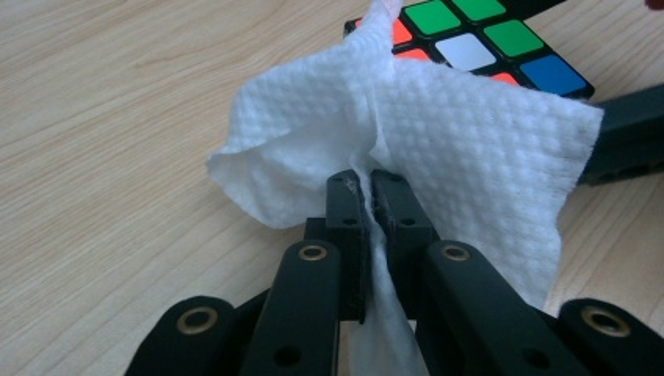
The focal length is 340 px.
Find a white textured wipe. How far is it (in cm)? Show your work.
Location: (484, 140)
Edge pixels: (243, 86), (571, 186)
Size in pixels = sqrt((571 - 243)^2 + (186 - 86)^2) = 343 px
True size ≈ 8.4 cm
Distance = focal length * true size / size in pixels = 340 * 8.4 / 343 = 8.3 cm
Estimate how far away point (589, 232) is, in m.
0.136
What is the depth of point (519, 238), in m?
0.078
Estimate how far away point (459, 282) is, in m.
0.060
